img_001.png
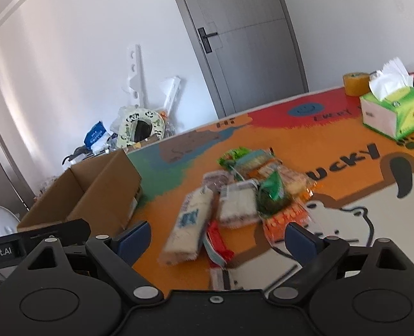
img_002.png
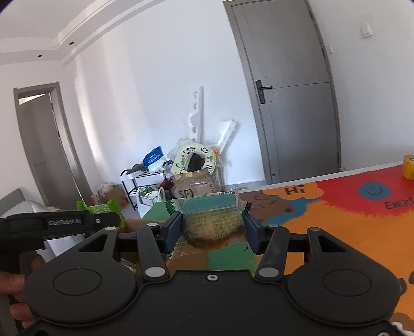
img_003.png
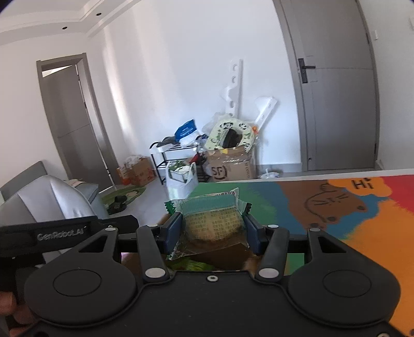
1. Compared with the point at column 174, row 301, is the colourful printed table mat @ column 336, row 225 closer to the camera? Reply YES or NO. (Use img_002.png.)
NO
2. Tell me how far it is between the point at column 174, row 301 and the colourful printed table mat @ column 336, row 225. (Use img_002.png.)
14.5 inches
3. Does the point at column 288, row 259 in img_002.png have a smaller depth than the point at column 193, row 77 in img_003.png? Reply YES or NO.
YES
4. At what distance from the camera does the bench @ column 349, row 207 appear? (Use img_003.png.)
12.2 inches
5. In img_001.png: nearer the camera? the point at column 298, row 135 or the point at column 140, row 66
the point at column 298, row 135
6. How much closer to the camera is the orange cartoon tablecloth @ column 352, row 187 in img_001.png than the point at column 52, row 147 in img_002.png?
66.6 inches
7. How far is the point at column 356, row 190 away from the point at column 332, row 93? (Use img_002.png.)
63.5 inches
